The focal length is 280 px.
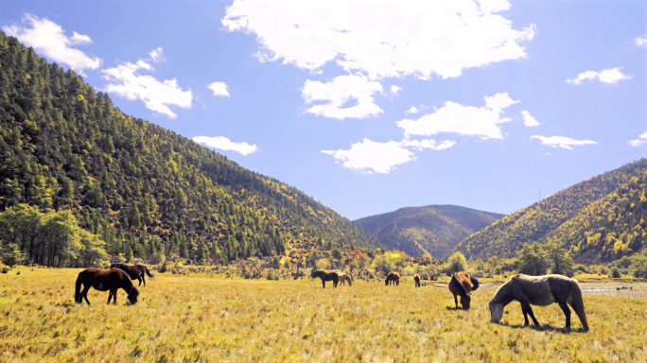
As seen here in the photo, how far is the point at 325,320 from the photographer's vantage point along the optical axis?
1385 centimetres

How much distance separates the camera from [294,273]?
61750 millimetres

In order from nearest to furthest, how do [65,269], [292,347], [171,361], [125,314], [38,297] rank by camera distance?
[171,361] < [292,347] < [125,314] < [38,297] < [65,269]

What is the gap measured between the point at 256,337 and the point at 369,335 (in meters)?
4.57

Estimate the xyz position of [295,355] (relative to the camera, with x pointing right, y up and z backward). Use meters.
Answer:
(-0.89, -5.54, -8.85)

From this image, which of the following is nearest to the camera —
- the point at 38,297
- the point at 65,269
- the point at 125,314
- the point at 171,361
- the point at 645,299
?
the point at 171,361

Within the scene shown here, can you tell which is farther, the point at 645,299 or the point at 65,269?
the point at 65,269

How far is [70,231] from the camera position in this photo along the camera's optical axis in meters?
48.7

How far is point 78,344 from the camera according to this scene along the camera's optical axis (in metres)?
8.48

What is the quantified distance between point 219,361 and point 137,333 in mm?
4148

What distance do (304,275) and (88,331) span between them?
53781mm

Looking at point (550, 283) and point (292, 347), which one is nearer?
point (292, 347)

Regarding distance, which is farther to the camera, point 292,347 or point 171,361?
point 292,347

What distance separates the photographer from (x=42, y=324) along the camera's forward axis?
997 cm

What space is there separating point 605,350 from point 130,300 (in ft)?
68.1

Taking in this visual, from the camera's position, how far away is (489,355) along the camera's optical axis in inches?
364

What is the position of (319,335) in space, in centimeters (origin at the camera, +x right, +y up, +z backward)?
(-17, -616, -1117)

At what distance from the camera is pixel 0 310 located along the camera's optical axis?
1136 cm

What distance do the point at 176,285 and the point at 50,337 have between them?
785 inches

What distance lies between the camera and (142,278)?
24.5 m

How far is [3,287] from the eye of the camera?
16969 millimetres

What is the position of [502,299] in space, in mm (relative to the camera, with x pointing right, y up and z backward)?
(9073, -5961, -14102)

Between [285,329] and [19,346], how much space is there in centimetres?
818
